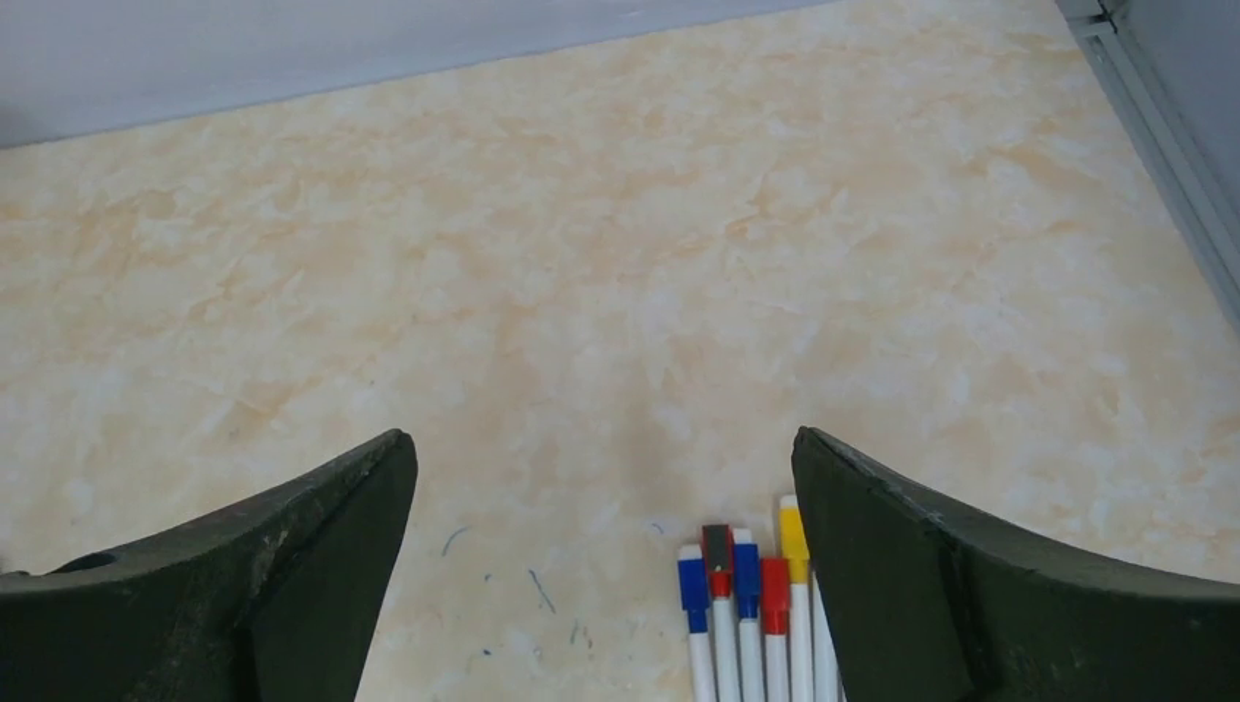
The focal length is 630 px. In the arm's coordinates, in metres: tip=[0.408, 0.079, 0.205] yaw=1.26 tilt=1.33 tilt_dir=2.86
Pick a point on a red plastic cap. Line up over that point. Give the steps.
Red plastic cap: pixel (777, 603)
Spot straight below the gripper: (659, 560)
Error right in the picture ≈ 0.054 m
Error up in the picture ≈ -0.022 m
Picture right, in the arm's axes = (cos(yaw), sin(yaw)) = (cos(1.26), sin(1.26)) = (0.306, 0.952)
Picture up, in the arm's axes = (-sin(yaw), cos(yaw)) = (-0.952, 0.306)
Move = error right × picture right + error up × picture up = 0.054 × (0.306, 0.952) + (-0.022) × (-0.952, 0.306) = (0.037, 0.045) m
Target = tip + move = (0.408, 0.079) + (0.037, 0.045) = (0.445, 0.124) m
Length of the move = √(0.037² + 0.045²) = 0.058 m
Lined up already (within 0.02 m)? 0.058 ≥ 0.02, so no
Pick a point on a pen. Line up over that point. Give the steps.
Pen: pixel (695, 595)
Spot straight below the gripper: (659, 560)
Error right in the picture ≈ 0.018 m
Error up in the picture ≈ -0.019 m
Picture right, in the arm's axes = (cos(yaw), sin(yaw)) = (cos(1.26), sin(1.26)) = (0.306, 0.952)
Picture up, in the arm's axes = (-sin(yaw), cos(yaw)) = (-0.952, 0.306)
Move = error right × picture right + error up × picture up = 0.018 × (0.306, 0.952) + (-0.019) × (-0.952, 0.306) = (0.024, 0.011) m
Target = tip + move = (0.408, 0.079) + (0.024, 0.011) = (0.432, 0.090) m
Length of the move = √(0.024² + 0.011²) = 0.026 m
Lined up already (within 0.02 m)? 0.026 ≥ 0.02, so no
